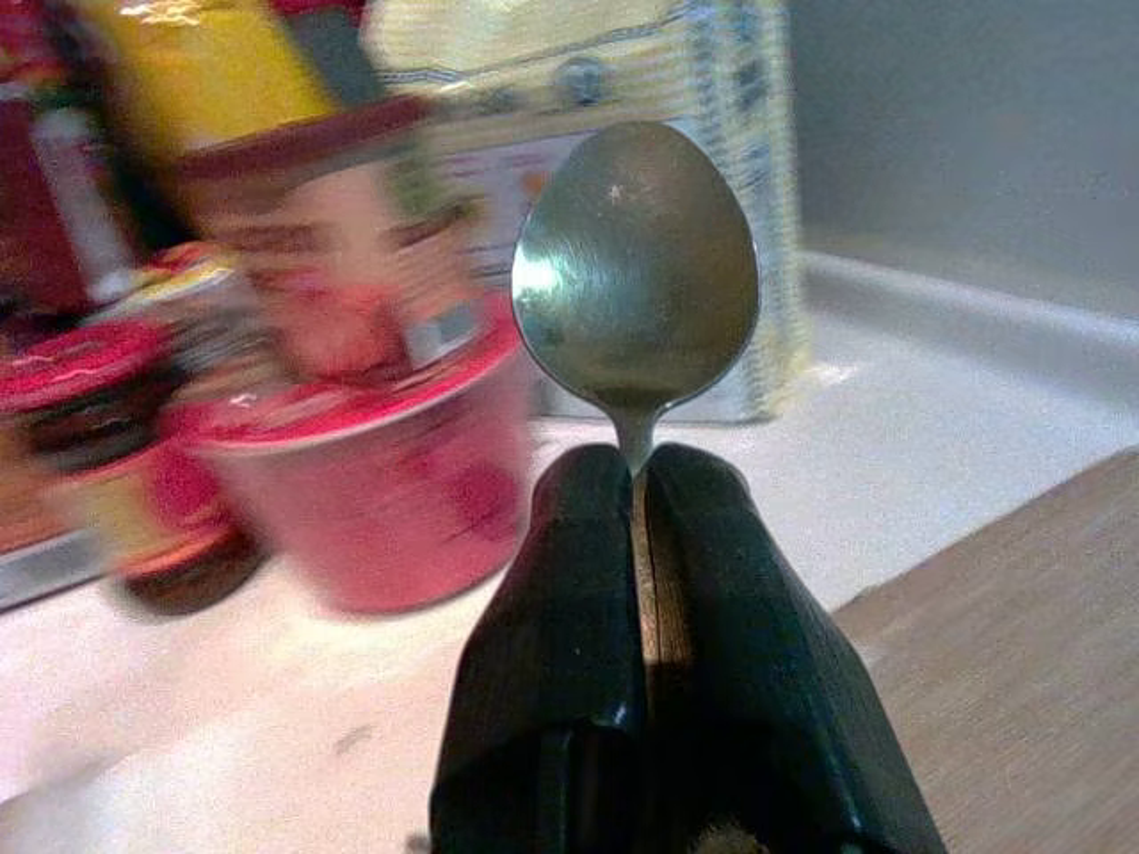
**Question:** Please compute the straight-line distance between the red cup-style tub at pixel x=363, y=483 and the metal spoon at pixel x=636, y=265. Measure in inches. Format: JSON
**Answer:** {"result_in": 6}

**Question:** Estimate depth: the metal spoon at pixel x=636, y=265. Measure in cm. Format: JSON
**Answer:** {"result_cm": 12}

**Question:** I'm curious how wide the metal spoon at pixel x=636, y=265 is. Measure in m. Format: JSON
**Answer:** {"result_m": 0.05}

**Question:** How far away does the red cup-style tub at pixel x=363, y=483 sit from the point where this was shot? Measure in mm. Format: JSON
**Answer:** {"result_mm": 232}

